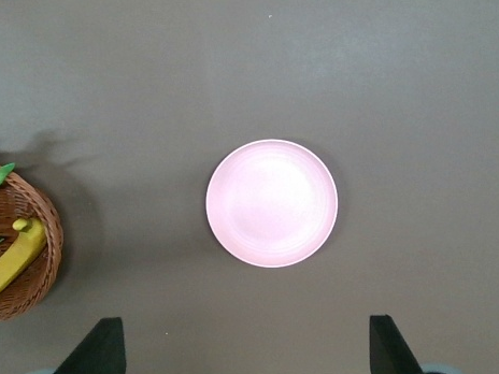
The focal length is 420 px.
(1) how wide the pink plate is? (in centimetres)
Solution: 19.6
